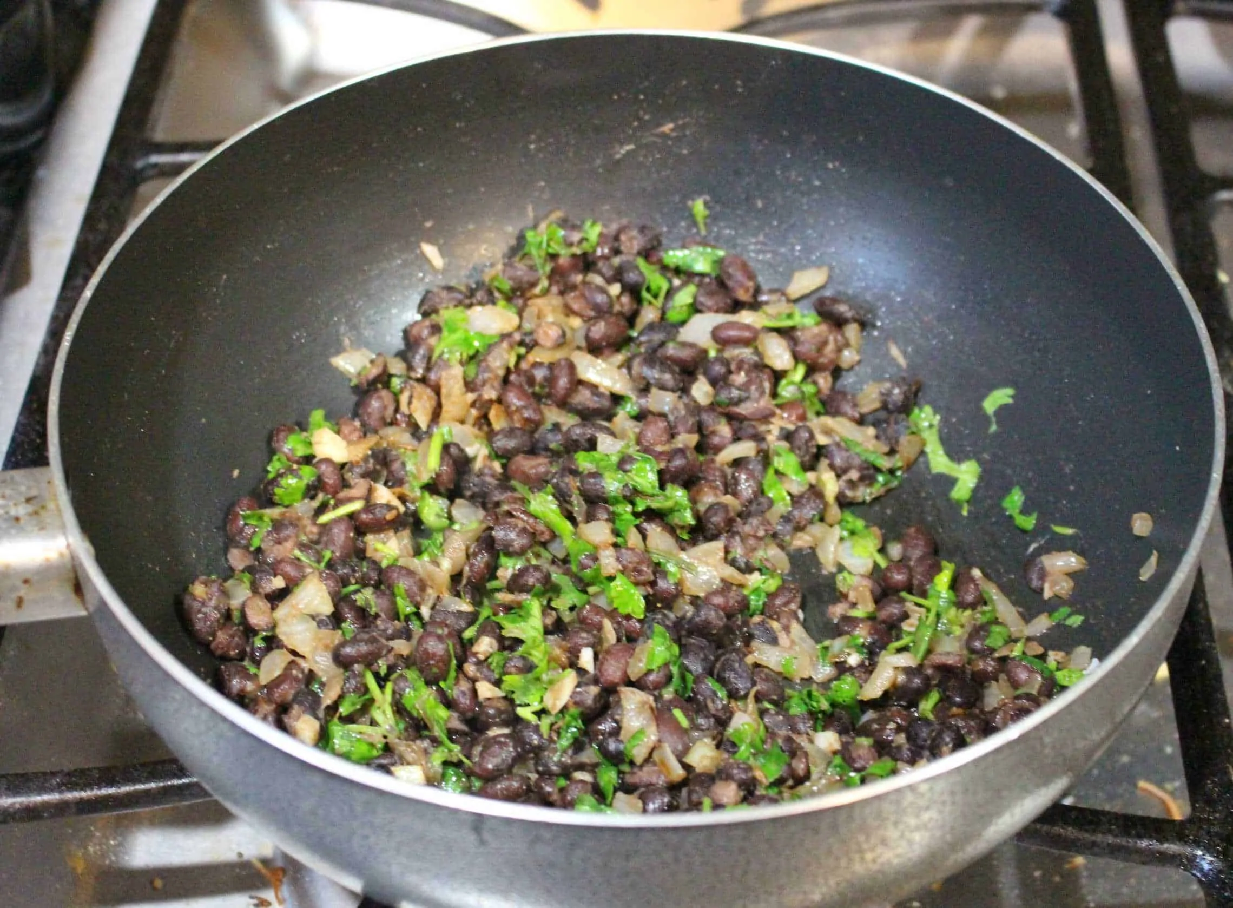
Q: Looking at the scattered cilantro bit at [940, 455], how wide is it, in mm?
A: ~10 millimeters.
